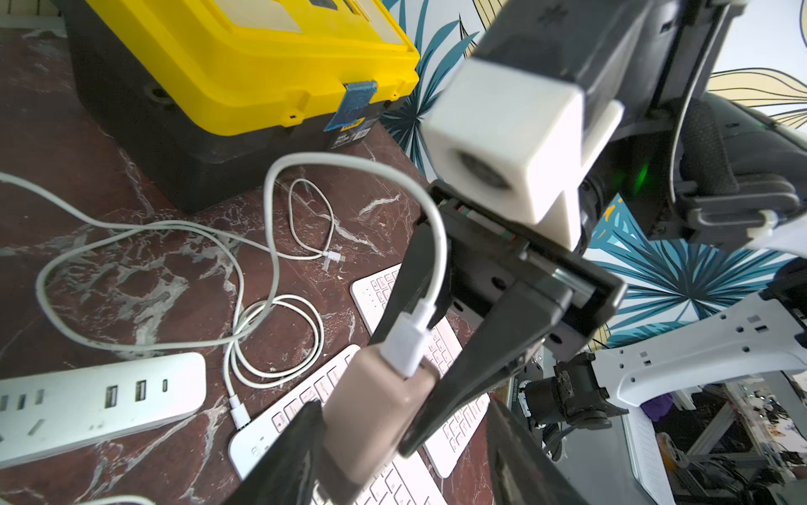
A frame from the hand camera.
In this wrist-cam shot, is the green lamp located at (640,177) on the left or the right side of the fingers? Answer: right
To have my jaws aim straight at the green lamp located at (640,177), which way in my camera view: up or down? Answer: up
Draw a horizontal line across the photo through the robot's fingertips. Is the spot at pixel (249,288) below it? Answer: no
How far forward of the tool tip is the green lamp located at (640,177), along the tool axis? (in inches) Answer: 4.2
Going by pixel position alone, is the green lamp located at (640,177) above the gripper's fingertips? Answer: yes
